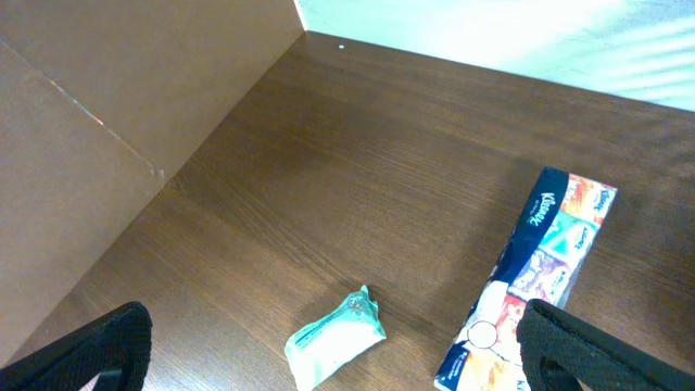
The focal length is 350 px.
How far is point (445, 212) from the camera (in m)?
0.459
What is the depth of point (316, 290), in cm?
44.6
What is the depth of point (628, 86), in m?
0.470
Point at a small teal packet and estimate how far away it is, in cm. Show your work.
Position in the image: (331, 340)
Opposite edges: (291, 369), (377, 309)
Size in the image = √((377 − 291)² + (369 − 309)²) = 105 px
True size ≈ 11.1 cm
Distance = focal length × true size / size in the image = 350 × 11.1 / 105 = 37.0 cm
